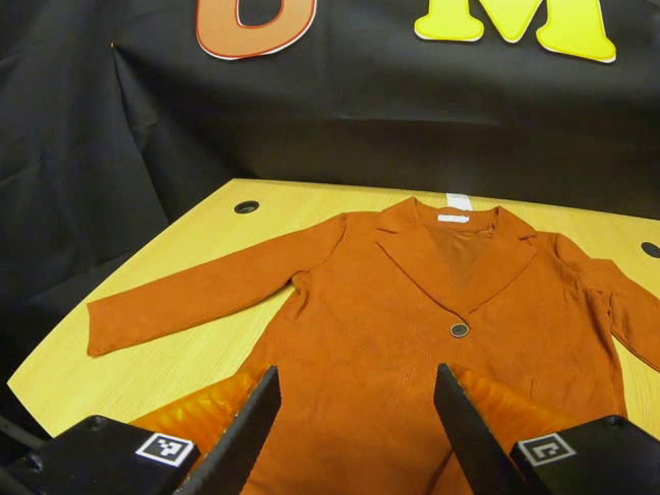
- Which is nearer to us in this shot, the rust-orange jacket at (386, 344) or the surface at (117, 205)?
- The rust-orange jacket at (386, 344)
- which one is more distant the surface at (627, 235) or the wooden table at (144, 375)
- The surface at (627, 235)
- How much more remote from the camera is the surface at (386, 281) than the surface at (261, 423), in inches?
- 12.4 inches
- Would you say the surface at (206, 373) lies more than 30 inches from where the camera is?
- No
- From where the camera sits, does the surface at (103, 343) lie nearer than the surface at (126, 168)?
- Yes
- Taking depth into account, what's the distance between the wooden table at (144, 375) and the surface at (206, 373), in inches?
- 3.4 inches
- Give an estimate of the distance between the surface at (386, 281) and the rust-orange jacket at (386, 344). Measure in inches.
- 4.5 inches
